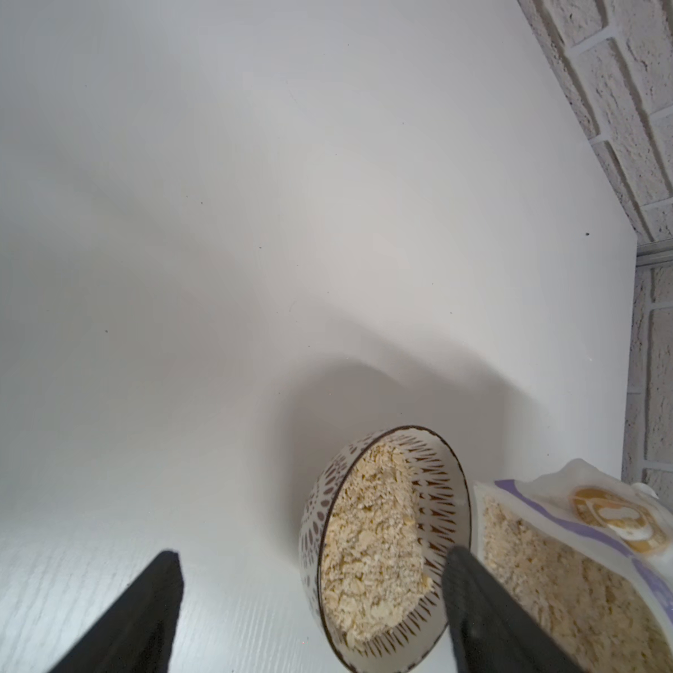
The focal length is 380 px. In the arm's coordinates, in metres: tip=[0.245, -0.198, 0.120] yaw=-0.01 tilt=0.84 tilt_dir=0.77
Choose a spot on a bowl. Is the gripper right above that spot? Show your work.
Bowl: pixel (393, 653)
Spot straight below the gripper: (179, 472)
Offset right in the image ≈ 0.092 m
Offset up in the image ≈ -0.088 m
Image right, in the arm's axes = (cos(yaw), sin(yaw)) = (cos(-0.01), sin(-0.01)) = (1.000, -0.010)
Image up, in the arm's axes = (-sin(yaw), cos(yaw)) = (0.010, 1.000)
Move = offset right × image right + offset up × image up = 0.092 × (1.000, -0.010) + (-0.088) × (0.010, 1.000) = (0.091, -0.089) m
Target = tip + move = (0.245, -0.198) + (0.091, -0.089) = (0.336, -0.287) m
Distance to move = √(0.091² + (-0.089)²) = 0.127 m
Lined up (within 0.02 m)? 0.127 ≥ 0.02, so no
